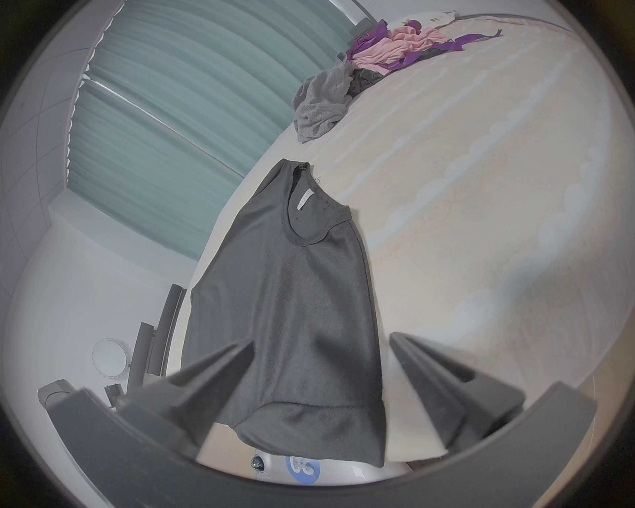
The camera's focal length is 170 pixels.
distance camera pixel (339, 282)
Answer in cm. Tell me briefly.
12.4 cm or so.
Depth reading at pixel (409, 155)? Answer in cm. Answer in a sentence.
It's about 13.0 cm away.
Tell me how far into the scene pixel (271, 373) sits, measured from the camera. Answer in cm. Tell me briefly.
Looks like 12.7 cm.
